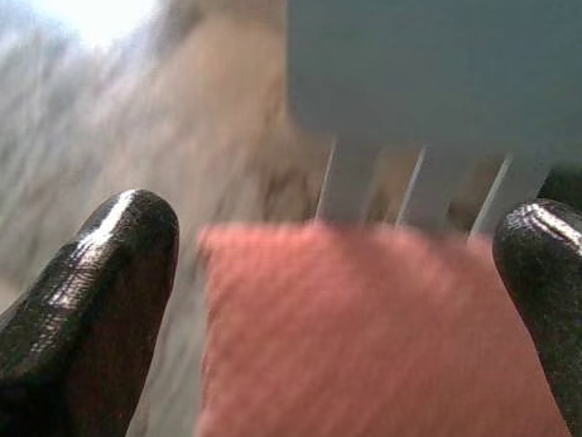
Pixel 515,17 has a depth from the camera of 40.2 centimeters.
From where the picture was taken, pixel 264,154 is about 108.6 centimeters away.
Of pixel 333,225 and pixel 391,43, the one with the larger depth is pixel 333,225.
